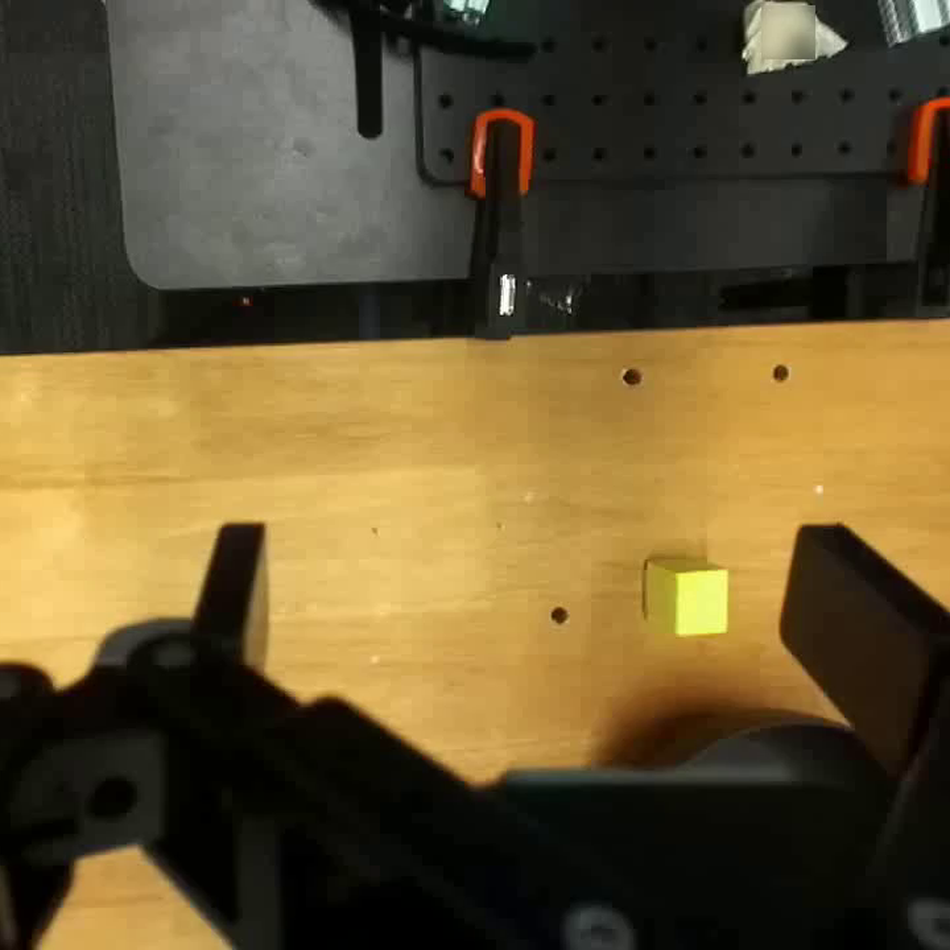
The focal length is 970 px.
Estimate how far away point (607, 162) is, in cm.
47.7
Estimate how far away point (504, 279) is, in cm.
46.5
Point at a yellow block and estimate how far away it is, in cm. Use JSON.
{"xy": [684, 578], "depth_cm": 49.4}
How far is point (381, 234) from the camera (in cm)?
47.7
